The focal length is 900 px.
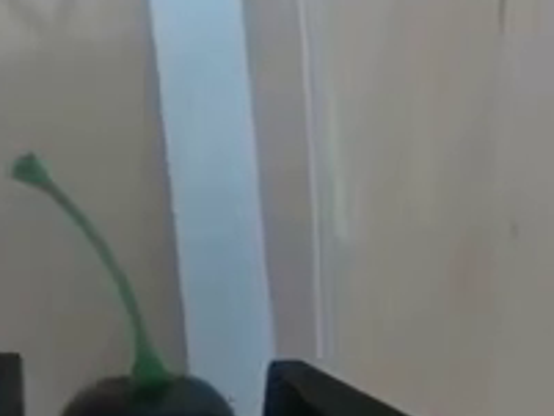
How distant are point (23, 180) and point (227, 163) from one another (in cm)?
2.8

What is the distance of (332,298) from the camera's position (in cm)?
12.8

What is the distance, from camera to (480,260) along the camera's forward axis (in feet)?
0.434

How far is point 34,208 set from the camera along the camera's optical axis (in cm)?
11.9

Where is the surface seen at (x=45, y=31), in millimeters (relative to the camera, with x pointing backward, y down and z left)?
(-117, -24, 31)

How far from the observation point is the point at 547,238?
0.134 metres

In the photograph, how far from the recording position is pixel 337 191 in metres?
0.126

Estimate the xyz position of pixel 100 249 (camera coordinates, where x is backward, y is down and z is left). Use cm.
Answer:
(-12.1, 0.6, 2.4)

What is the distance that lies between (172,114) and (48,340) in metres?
0.035

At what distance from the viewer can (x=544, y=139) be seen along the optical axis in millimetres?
133

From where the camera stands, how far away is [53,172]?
0.390ft

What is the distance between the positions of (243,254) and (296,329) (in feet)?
0.042

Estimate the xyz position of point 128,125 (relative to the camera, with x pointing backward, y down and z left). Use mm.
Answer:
(-120, -11, 20)

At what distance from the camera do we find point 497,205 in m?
0.132

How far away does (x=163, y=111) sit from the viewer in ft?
0.397

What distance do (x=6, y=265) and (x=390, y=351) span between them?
0.178ft
